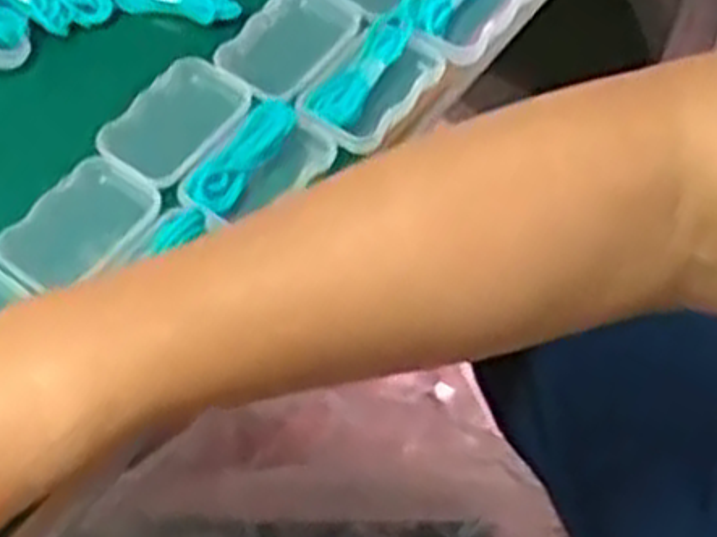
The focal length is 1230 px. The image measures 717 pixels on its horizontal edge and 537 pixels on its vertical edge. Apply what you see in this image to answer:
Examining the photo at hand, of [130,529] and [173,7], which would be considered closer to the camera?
[173,7]

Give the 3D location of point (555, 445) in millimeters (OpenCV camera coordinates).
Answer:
(101, 91, 640)

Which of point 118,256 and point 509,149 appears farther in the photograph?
point 118,256

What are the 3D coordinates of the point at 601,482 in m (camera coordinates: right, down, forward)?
(0.118, 0.104, 0.607)

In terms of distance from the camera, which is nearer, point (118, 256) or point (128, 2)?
point (118, 256)

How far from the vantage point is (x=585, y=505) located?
622mm

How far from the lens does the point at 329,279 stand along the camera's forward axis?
317 millimetres

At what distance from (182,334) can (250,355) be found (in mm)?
19

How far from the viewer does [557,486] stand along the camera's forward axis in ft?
2.111

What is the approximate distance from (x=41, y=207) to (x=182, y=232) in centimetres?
5.3

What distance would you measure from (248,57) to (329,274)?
0.197 m

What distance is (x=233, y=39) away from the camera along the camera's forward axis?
0.484 meters

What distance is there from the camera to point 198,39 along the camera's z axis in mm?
490

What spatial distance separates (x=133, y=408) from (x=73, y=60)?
21.9cm

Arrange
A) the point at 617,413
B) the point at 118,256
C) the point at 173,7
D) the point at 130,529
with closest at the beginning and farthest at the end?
the point at 118,256, the point at 173,7, the point at 617,413, the point at 130,529

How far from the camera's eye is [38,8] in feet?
1.569

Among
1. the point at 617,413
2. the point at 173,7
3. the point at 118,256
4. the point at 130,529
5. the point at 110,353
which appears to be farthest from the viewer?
the point at 130,529

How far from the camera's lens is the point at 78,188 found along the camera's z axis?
1.435ft

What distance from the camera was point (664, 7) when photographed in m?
1.453

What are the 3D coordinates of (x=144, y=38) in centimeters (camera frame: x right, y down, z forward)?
(-8.7, -9.4, 49.4)

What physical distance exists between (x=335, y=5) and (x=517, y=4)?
7.2cm

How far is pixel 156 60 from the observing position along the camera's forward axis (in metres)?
0.494

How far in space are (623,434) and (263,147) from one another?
249mm
